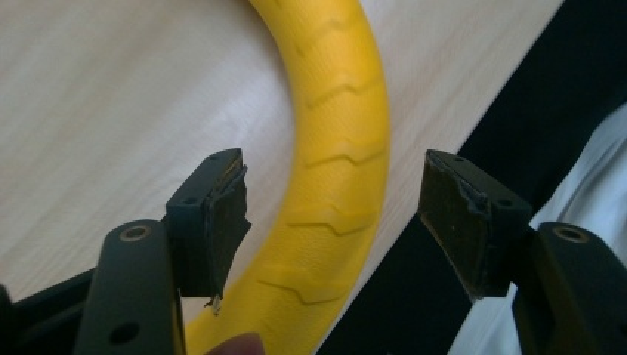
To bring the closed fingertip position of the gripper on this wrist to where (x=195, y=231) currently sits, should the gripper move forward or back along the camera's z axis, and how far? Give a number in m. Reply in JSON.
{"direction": "back", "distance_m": 0.032}

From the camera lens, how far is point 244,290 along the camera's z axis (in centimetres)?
12.5

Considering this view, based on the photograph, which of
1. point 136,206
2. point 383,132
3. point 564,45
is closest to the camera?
point 383,132

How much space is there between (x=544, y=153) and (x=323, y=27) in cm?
16.3

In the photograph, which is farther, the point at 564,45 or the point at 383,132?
the point at 564,45

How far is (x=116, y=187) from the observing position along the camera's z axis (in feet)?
0.492

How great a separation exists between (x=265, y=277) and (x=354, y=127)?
6.6 centimetres

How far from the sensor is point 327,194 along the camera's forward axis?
0.121 meters

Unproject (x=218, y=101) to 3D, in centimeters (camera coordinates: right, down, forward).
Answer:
(-4.7, -3.8, 15.9)

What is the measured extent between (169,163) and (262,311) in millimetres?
83

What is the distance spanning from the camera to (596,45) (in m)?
0.188

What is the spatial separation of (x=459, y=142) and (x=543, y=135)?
7.1cm

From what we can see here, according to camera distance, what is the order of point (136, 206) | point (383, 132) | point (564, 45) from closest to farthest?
point (383, 132)
point (136, 206)
point (564, 45)

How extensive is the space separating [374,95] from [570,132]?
0.495ft

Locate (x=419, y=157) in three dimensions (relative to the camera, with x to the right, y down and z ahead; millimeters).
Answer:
(54, -10, 165)

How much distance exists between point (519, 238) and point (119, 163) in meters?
0.161

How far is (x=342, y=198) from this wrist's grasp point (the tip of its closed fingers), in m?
0.019

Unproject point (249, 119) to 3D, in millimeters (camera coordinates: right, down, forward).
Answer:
(-32, -29, 159)

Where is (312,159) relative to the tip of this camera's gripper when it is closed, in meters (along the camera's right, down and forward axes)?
(-0.005, -0.003, 0.019)

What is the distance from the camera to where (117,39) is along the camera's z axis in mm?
158

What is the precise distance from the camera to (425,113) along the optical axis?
6.58 inches

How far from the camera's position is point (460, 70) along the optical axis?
0.171 meters

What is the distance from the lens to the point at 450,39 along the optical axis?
173mm

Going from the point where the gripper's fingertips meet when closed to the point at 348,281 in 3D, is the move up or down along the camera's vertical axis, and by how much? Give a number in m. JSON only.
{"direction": "down", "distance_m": 0.044}

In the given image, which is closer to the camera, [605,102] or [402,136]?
[402,136]

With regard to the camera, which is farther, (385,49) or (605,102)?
(605,102)

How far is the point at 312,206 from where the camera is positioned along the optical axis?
0.122 m
